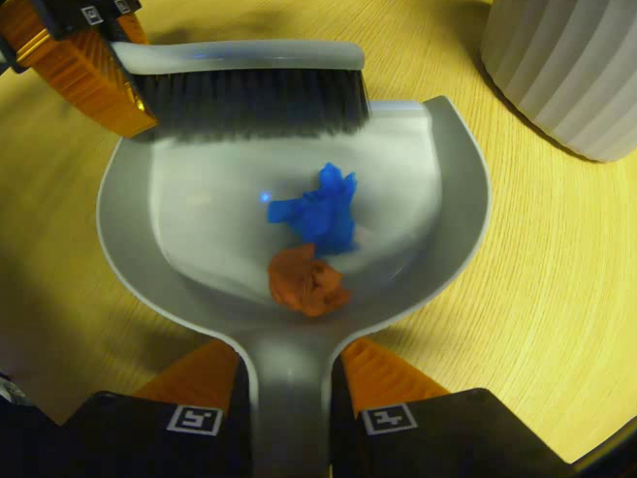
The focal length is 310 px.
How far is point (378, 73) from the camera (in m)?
0.218
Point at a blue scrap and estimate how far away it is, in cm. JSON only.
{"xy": [318, 210], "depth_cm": 15.7}
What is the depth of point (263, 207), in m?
0.169
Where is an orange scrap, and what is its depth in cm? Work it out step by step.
Location: (303, 280)
Edge pixels: (271, 296), (335, 269)
Apparent size = √((335 - 271)² + (296 - 269)²) = 69 px
Actual size ≈ 3.4 cm
Depth = focal length × actual size / apparent size = 310 × 3.4 / 69 = 15.3 cm
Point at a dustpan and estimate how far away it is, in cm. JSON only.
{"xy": [209, 227], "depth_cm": 16.7}
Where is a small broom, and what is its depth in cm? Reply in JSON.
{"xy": [247, 86], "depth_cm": 15.3}
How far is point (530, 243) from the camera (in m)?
0.141
